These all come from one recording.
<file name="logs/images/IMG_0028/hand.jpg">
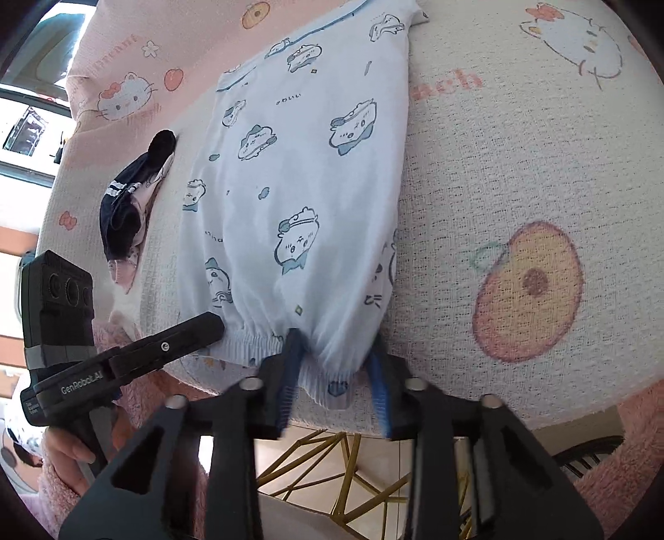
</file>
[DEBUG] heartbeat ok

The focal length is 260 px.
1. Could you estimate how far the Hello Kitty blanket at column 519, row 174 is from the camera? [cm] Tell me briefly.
Somewhere near 9.6 cm.
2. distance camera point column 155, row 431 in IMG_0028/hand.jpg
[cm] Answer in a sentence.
Its depth is about 5.1 cm.
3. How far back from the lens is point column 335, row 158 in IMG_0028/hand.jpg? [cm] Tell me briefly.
13.3 cm.
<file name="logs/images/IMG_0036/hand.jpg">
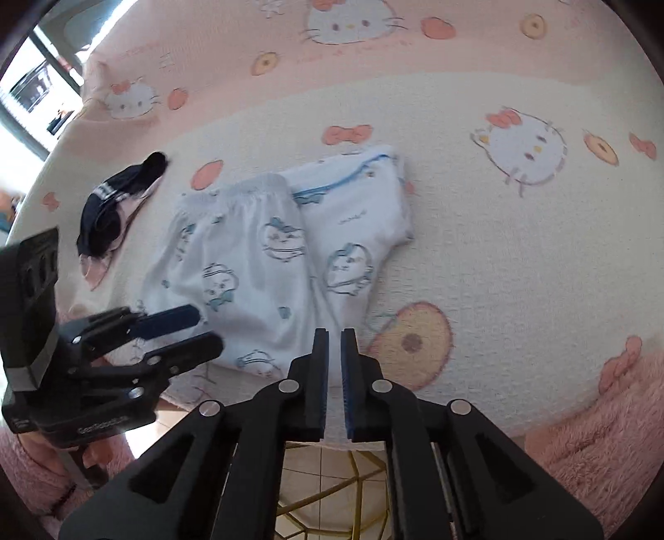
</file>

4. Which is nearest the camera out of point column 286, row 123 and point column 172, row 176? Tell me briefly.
Point column 286, row 123, by the look of it.
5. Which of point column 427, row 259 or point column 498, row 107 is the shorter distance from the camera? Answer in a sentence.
Point column 427, row 259 is closer to the camera.
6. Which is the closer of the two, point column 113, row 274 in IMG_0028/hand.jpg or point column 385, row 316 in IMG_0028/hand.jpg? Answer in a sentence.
The closer one is point column 385, row 316 in IMG_0028/hand.jpg.
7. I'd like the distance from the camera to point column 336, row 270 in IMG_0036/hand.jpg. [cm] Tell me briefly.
About 16.1 cm from the camera.
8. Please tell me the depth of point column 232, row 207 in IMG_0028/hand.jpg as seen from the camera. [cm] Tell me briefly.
Depth: 16.9 cm.
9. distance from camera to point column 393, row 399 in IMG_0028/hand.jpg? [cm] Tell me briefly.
Maybe 7.2 cm.
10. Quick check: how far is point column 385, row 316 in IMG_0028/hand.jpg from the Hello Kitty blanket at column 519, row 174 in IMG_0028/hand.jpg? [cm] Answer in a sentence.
The distance is about 10.3 cm.
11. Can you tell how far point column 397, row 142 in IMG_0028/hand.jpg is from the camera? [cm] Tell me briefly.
Estimated at 11.4 cm.
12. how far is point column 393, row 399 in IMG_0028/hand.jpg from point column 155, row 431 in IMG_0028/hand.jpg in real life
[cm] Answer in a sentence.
My estimate is 7.4 cm.
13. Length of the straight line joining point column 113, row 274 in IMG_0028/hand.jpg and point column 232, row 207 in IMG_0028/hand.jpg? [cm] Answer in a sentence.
I'd say 31.8 cm.
